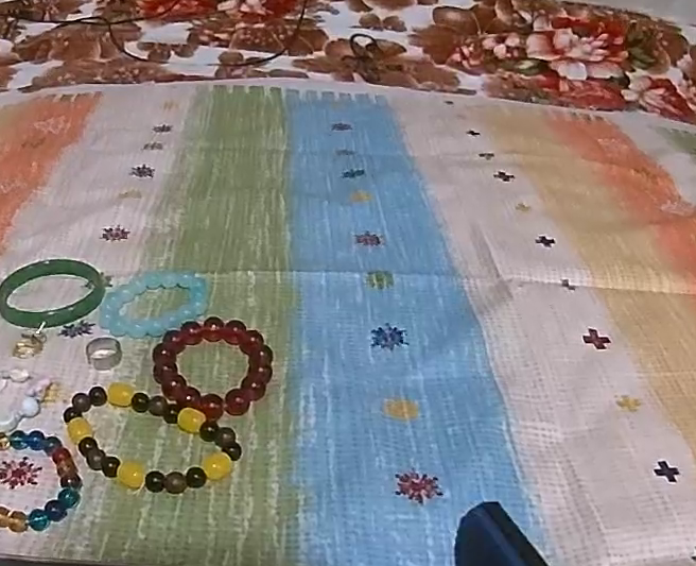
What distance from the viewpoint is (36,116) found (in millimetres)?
683

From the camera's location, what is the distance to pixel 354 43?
95.3cm

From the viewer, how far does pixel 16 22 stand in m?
0.950

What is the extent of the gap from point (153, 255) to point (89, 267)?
4.8 centimetres

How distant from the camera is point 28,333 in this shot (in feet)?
1.186

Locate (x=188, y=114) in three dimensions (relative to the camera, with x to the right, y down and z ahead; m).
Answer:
(-0.171, -0.189, 0.691)

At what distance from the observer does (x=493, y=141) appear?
27.04 inches

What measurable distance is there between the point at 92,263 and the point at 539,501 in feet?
1.095

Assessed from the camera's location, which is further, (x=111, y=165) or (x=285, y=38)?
(x=285, y=38)

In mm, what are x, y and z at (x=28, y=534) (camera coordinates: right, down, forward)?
(-138, 112, 247)

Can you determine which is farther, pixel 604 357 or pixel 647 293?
pixel 647 293

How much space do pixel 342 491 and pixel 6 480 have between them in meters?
0.161

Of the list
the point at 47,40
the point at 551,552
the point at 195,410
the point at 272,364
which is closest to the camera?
the point at 551,552

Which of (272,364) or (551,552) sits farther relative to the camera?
(272,364)

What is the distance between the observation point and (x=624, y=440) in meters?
0.334

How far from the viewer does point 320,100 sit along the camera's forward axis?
2.472 ft

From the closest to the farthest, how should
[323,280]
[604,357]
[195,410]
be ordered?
[195,410] < [604,357] < [323,280]

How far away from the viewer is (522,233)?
517mm

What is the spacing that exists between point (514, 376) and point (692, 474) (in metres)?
0.122

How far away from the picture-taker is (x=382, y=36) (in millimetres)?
978

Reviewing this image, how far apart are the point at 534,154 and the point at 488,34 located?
0.405m

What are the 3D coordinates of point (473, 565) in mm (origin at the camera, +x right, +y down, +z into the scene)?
(25, 49, 109)

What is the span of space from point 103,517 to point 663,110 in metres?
0.947
